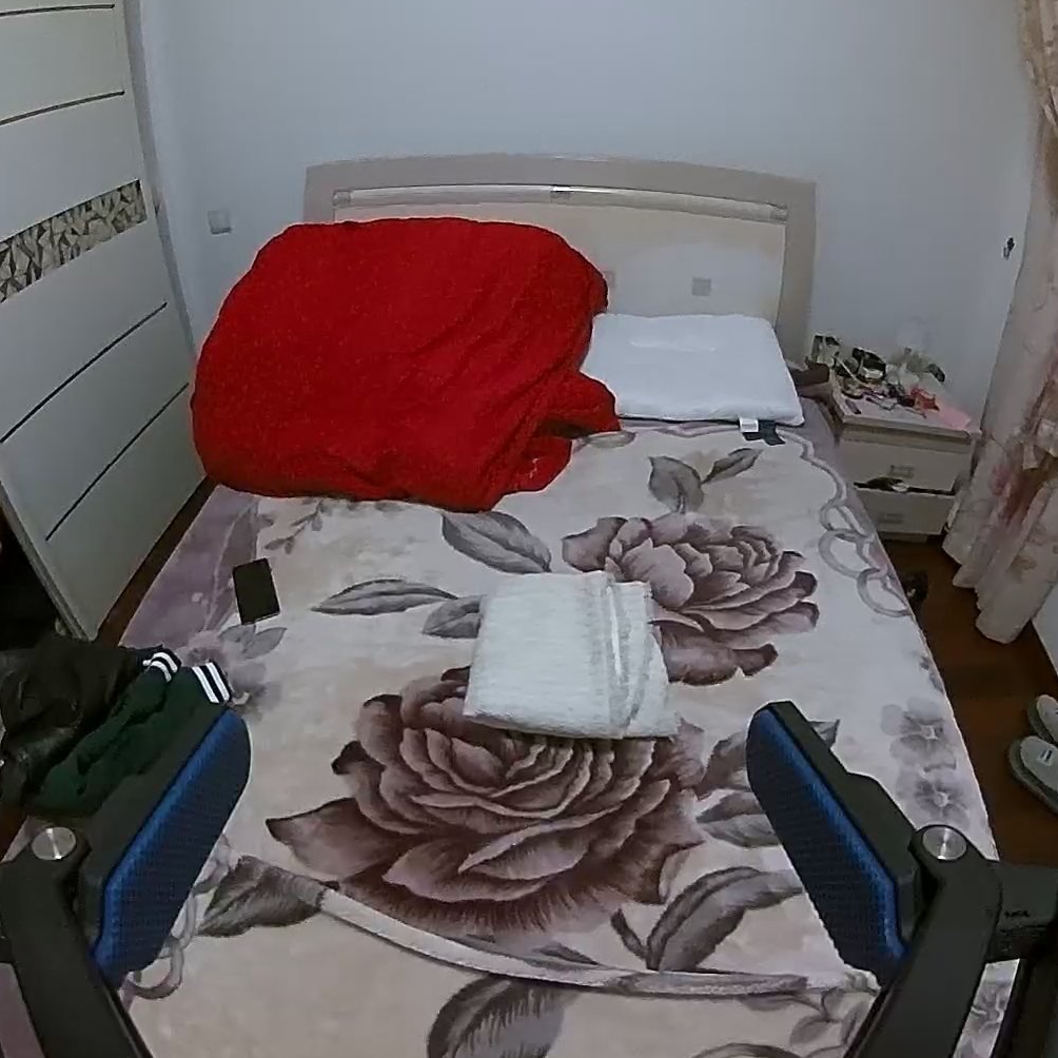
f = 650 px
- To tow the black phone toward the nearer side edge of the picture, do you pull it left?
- Yes
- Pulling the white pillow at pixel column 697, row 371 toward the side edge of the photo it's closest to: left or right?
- Right
